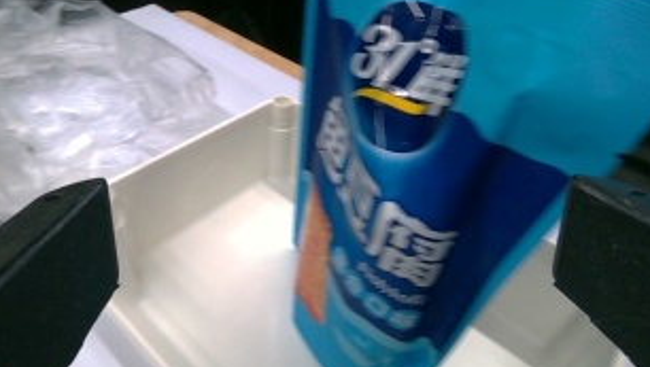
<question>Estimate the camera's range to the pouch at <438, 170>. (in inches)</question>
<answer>Close to 7.1 inches.</answer>
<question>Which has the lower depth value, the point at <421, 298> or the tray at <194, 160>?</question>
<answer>Looks like the point at <421, 298>.</answer>
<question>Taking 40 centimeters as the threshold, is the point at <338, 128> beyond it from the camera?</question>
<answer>no</answer>
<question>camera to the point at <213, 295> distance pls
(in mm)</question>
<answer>It's about 335 millimeters away.</answer>
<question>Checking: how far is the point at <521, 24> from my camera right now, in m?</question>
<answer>That's 0.145 meters.</answer>
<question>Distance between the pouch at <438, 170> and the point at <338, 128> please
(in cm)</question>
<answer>They're about 5.8 centimeters apart.</answer>
